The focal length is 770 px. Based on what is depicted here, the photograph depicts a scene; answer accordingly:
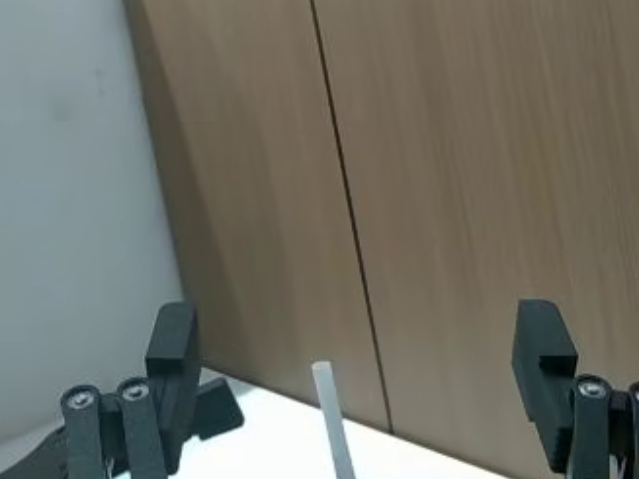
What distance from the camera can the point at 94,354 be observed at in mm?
952

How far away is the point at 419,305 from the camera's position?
25.95 inches

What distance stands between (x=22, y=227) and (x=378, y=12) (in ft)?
1.68

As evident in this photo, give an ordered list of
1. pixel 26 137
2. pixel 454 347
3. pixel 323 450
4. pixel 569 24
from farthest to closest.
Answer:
pixel 26 137 > pixel 323 450 > pixel 454 347 > pixel 569 24

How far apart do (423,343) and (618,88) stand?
0.957ft

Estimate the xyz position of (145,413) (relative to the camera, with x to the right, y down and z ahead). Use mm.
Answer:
(-33, 32, 149)

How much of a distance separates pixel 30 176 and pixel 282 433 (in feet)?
1.34

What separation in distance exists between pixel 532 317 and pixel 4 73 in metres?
0.82

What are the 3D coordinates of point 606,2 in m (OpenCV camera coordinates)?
(0.171, -0.140, 0.444)

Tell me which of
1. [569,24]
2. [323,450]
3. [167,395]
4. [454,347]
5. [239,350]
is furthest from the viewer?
[239,350]

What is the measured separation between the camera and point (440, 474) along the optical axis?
2.140 feet

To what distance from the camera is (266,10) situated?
707mm

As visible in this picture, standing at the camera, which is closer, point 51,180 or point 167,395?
point 167,395

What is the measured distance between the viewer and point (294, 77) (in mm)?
704

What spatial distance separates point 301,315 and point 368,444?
14.7 cm

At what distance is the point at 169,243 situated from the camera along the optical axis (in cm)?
100.0

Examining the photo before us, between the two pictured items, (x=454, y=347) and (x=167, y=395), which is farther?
(x=454, y=347)

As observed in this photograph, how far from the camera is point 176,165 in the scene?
0.93 meters

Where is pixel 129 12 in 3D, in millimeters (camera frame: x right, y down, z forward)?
(-234, -280, 921)

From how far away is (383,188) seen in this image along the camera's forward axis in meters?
0.65

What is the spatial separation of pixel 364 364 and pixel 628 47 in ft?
1.32

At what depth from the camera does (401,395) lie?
0.71 meters
